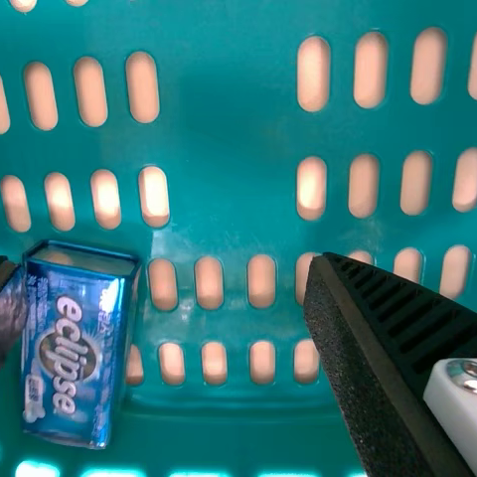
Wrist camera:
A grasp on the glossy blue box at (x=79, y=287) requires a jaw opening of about four centimetres.
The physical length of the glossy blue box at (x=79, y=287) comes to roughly eight centimetres.
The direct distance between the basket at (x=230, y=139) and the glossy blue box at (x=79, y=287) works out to seven centimetres.
